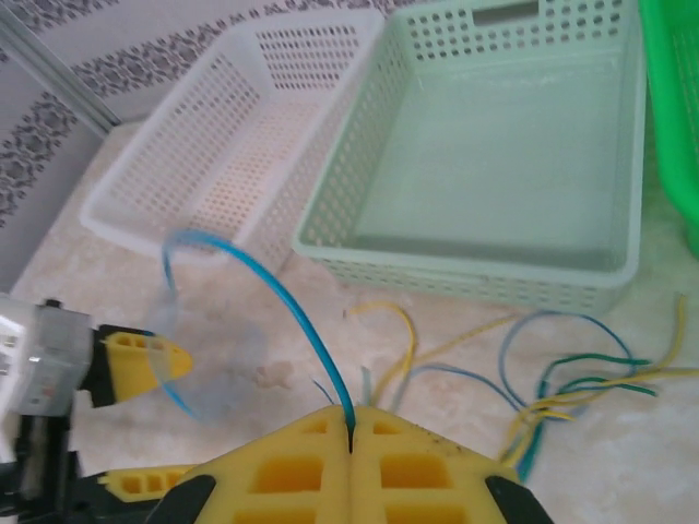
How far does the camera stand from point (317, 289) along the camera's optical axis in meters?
0.439

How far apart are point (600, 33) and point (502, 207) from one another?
231 mm

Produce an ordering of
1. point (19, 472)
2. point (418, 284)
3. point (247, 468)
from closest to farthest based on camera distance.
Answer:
point (247, 468), point (19, 472), point (418, 284)

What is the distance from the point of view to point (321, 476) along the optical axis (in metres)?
0.066

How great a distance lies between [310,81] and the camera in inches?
23.07

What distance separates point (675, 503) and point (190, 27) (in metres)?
0.765

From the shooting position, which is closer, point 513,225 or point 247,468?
point 247,468

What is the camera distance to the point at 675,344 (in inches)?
11.77

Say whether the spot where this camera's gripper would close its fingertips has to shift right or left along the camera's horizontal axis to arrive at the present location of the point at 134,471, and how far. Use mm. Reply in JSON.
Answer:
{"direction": "left", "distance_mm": 116}

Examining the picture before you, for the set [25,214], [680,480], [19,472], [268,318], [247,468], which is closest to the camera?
[247,468]

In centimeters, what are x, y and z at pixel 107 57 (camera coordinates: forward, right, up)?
(72.2, -41.1, 35.6)

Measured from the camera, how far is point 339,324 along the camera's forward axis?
1.344ft

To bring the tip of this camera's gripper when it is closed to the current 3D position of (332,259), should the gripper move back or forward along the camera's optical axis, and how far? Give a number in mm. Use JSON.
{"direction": "forward", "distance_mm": 255}

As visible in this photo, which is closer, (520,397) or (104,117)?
(520,397)

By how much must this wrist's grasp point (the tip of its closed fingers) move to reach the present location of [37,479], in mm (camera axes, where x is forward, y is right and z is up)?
(127, -162, -75)

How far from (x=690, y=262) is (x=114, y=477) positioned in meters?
0.410

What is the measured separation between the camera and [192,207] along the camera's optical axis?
1.903 feet

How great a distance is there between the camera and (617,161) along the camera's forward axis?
381 millimetres

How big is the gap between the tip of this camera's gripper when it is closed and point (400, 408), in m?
0.270

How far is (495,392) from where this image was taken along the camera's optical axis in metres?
0.328

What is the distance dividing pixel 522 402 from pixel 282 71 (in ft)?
1.683

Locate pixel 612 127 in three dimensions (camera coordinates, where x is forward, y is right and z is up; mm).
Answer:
(402, 248, 132)

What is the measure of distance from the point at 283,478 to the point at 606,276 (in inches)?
9.95

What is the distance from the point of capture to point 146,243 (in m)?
0.408

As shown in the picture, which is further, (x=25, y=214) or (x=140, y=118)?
(x=140, y=118)

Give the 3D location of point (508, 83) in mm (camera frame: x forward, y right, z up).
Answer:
(482, 179, 207)
